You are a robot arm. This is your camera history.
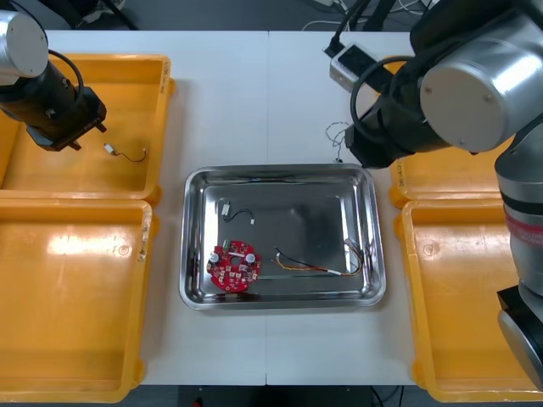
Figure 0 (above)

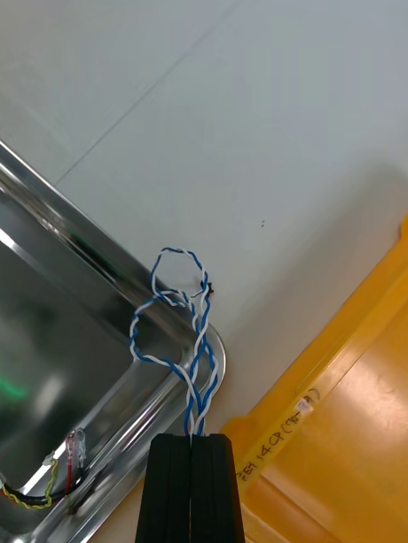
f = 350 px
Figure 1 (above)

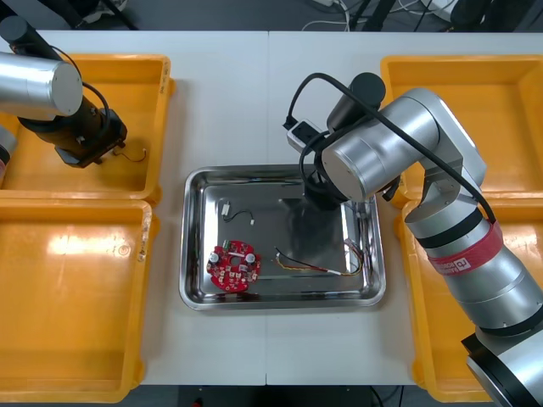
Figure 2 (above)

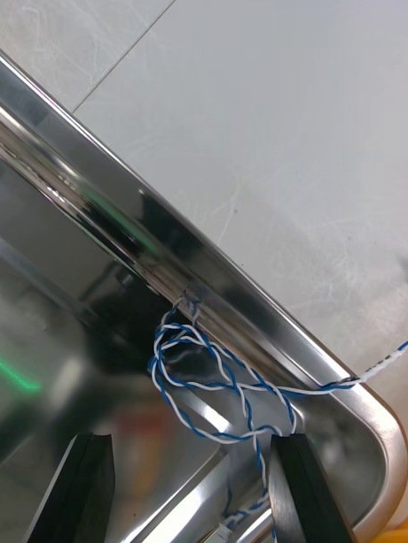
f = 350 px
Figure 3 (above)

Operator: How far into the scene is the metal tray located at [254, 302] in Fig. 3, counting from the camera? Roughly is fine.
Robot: 116 mm
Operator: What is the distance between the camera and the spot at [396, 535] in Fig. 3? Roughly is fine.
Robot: 170 mm
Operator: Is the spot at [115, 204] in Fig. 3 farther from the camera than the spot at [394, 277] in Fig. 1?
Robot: no
